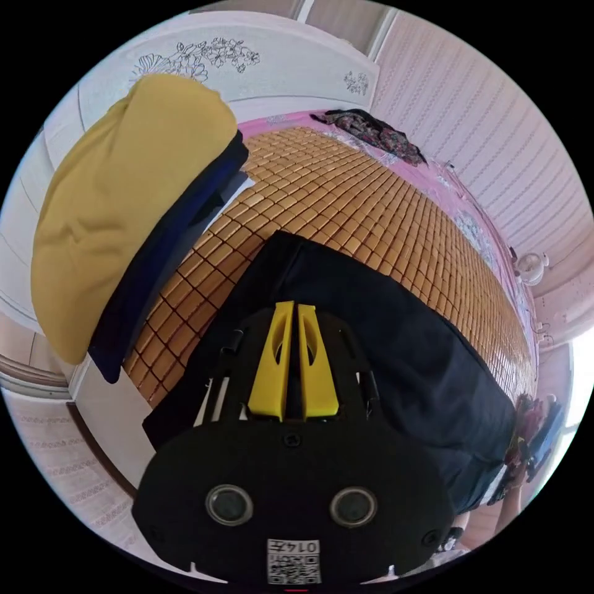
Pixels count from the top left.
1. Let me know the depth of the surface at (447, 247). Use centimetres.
approximately 37.8 centimetres
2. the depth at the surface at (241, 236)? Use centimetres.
approximately 25.9 centimetres
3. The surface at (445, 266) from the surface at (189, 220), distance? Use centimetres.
approximately 53.2 centimetres
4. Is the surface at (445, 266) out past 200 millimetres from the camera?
yes
